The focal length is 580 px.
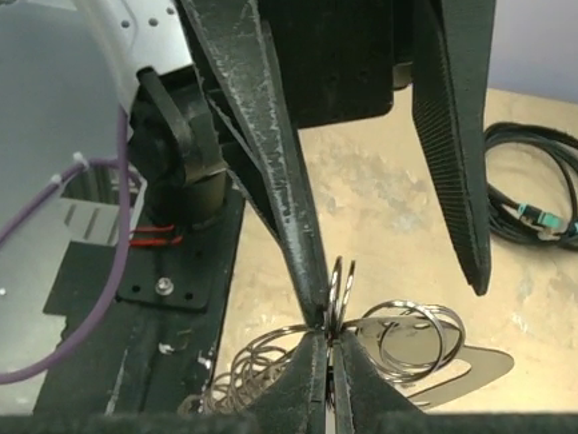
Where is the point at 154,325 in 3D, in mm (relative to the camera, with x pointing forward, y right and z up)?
(445, -100, -81)

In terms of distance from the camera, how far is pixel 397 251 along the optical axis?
0.518m

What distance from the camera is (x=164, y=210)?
477 millimetres

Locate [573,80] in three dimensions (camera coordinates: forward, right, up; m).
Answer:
(0.700, 0.358, 0.171)

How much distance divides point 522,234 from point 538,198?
0.076 metres

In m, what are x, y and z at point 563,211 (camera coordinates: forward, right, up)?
(0.573, 0.283, 0.005)

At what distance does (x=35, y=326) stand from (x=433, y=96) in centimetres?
37.4

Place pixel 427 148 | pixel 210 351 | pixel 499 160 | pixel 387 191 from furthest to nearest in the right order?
pixel 499 160 > pixel 387 191 > pixel 210 351 > pixel 427 148

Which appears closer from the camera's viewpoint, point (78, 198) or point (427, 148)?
point (427, 148)

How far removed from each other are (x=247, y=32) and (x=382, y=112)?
0.238ft

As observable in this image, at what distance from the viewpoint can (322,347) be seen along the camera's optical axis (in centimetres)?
12.0

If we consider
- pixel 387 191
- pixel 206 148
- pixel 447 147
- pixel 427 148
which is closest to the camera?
pixel 447 147

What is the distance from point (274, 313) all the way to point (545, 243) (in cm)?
26.4

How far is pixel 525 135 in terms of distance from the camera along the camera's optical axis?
0.621 meters

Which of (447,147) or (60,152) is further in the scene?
(60,152)

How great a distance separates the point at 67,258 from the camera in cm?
46.9

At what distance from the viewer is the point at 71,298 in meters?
0.447

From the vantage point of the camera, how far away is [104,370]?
0.417 metres

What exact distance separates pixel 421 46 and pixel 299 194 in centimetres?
5.3

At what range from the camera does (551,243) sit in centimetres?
52.7

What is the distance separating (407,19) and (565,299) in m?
0.420

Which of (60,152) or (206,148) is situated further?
(60,152)

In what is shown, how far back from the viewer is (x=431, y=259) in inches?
20.34
